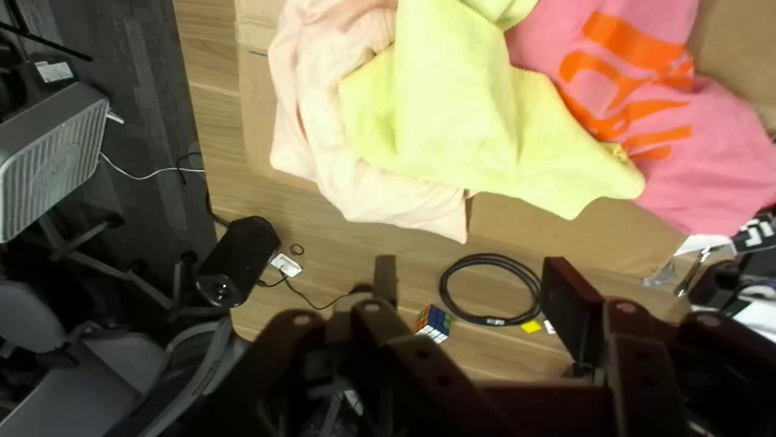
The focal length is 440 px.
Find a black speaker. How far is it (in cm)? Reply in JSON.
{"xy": [240, 260], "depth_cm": 88.8}
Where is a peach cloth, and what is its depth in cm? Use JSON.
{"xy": [364, 188], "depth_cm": 40.2}
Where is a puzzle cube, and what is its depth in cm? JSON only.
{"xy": [433, 321], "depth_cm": 98.7}
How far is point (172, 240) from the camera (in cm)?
239.2
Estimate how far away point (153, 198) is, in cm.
220.2
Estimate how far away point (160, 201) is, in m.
2.196
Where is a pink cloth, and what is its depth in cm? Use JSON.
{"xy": [722, 139], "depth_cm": 34.5}
